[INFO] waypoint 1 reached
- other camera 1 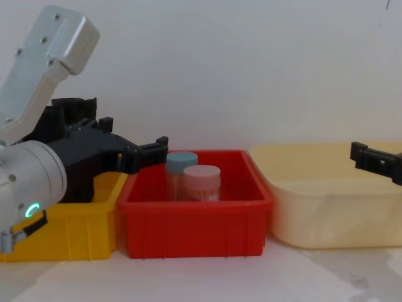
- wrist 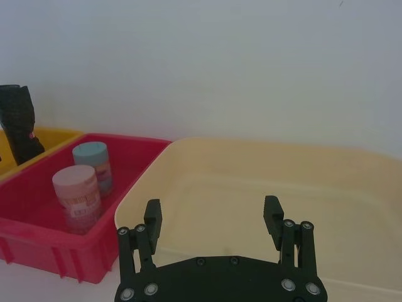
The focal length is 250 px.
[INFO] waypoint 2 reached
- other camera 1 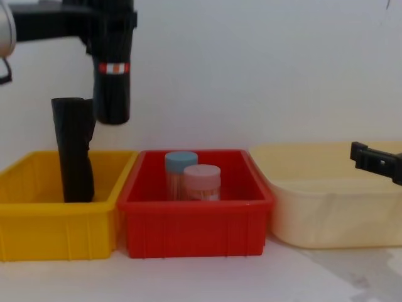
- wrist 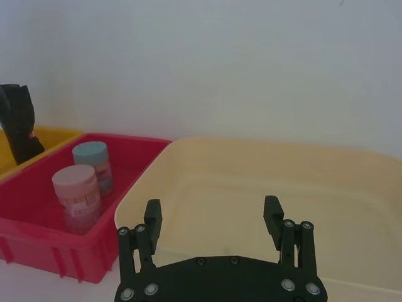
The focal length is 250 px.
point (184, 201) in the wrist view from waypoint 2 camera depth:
38.6 cm
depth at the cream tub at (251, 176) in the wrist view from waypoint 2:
43.0 cm
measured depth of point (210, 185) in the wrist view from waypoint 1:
42.2 cm
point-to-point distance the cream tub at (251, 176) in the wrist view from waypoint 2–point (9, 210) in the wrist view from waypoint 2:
35.6 cm
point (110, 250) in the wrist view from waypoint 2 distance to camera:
26.6 cm
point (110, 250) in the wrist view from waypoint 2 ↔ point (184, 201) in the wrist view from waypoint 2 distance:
14.3 cm
